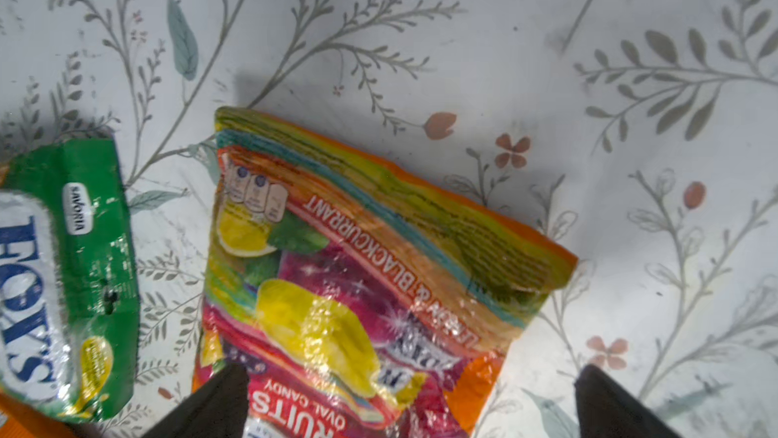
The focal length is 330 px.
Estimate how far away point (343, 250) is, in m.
0.10
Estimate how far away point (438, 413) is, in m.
0.11
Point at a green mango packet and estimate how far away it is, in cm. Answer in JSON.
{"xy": [45, 265], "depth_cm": 15.3}
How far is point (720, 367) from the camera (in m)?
0.11
